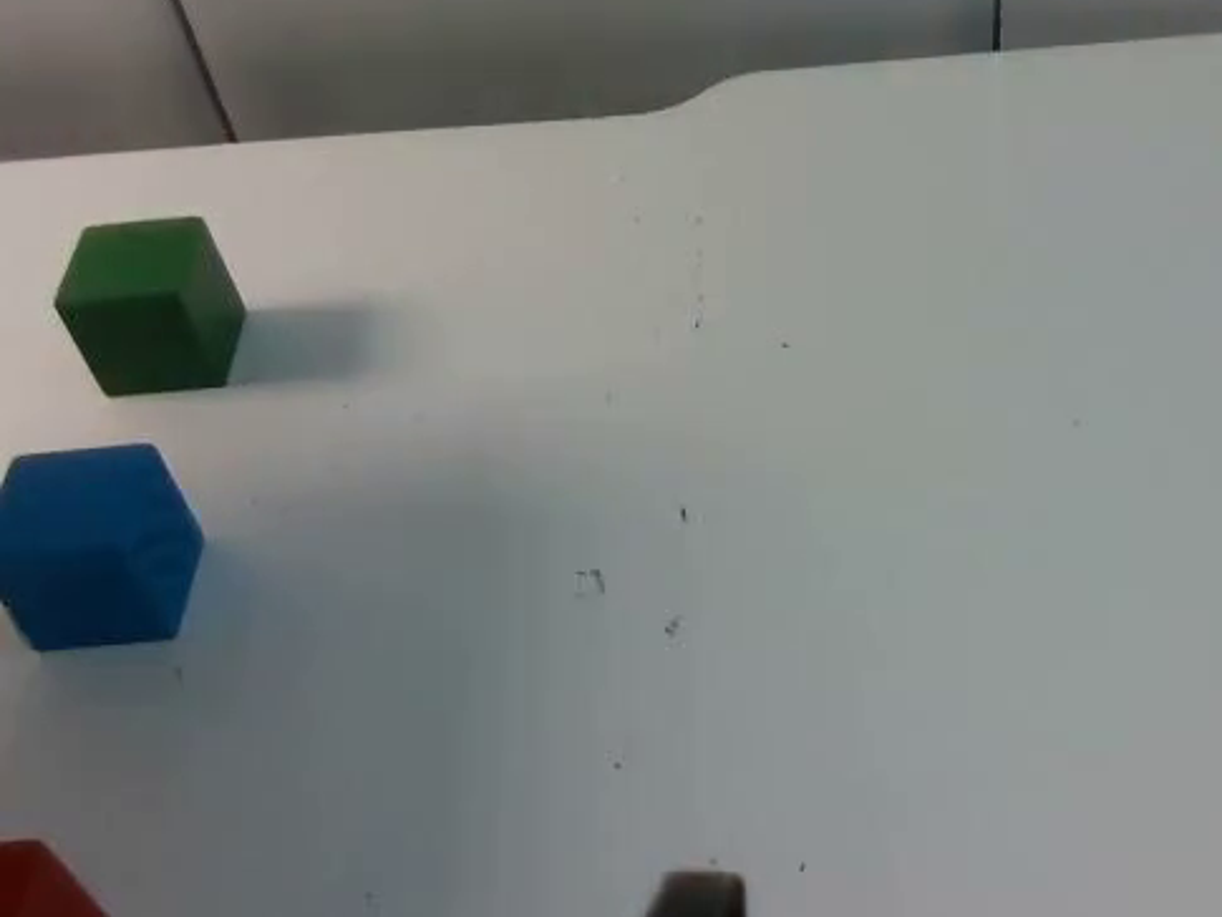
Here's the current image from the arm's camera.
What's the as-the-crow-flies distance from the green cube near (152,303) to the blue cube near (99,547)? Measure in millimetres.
135 millimetres
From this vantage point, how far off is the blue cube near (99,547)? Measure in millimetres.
524 millimetres
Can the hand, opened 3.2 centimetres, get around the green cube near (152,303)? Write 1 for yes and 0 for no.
0
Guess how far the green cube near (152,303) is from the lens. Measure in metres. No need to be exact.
0.61 metres
